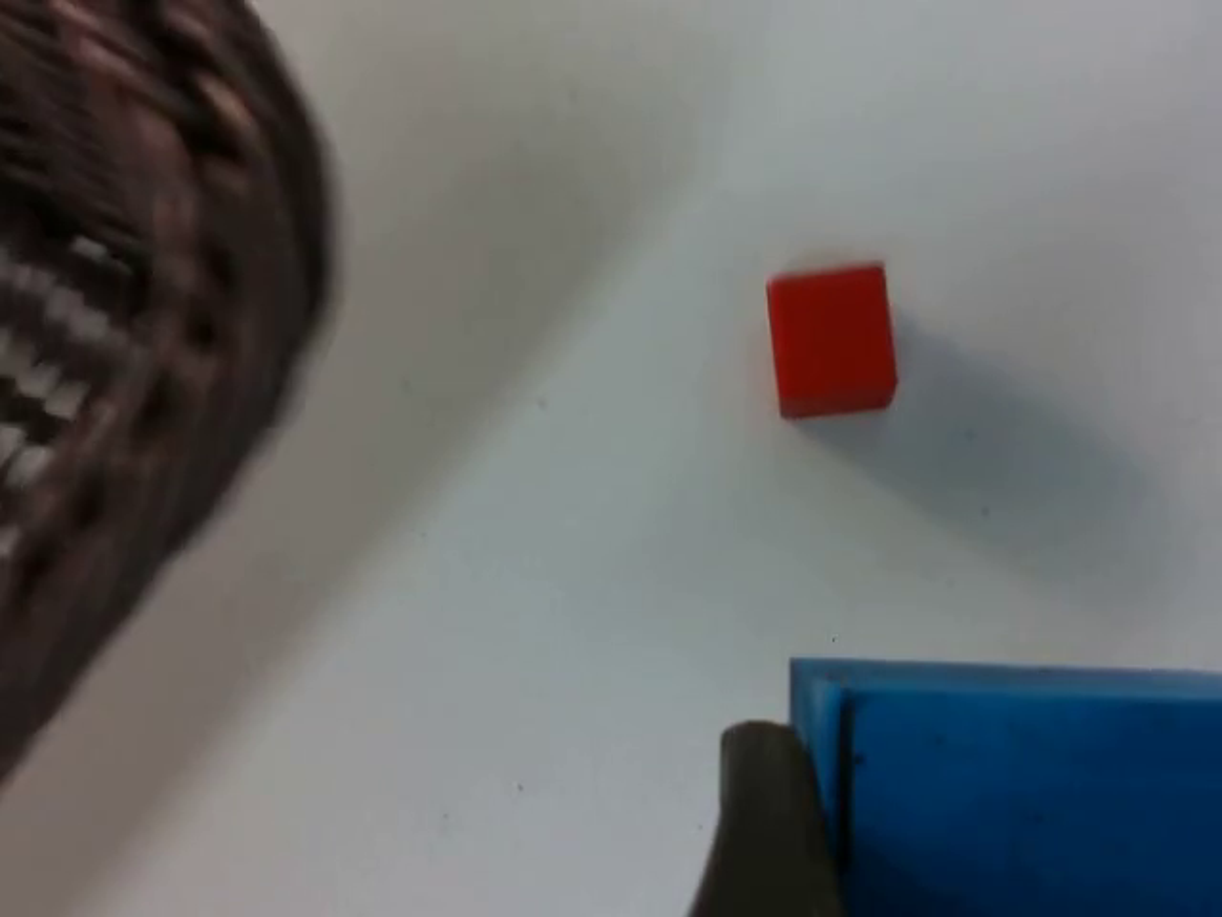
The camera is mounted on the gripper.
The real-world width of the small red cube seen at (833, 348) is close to 1.1 inches.
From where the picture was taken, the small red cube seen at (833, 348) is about 11.0 inches away.
